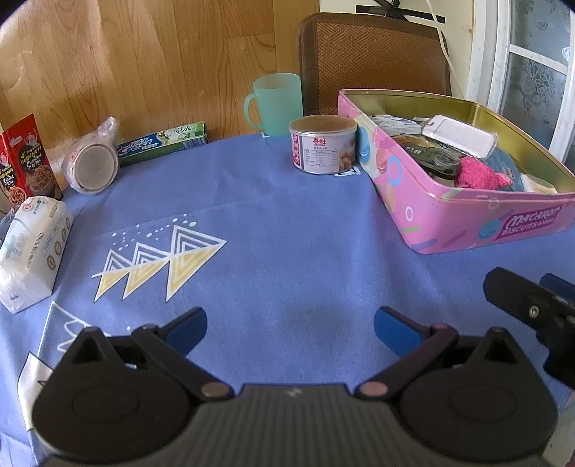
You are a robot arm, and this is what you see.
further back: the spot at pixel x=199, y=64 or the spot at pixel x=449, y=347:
The spot at pixel x=199, y=64.
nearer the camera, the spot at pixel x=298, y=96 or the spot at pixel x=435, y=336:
The spot at pixel x=435, y=336.
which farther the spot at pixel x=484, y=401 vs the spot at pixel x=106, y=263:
The spot at pixel x=106, y=263.
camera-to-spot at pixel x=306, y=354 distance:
0.15 m.
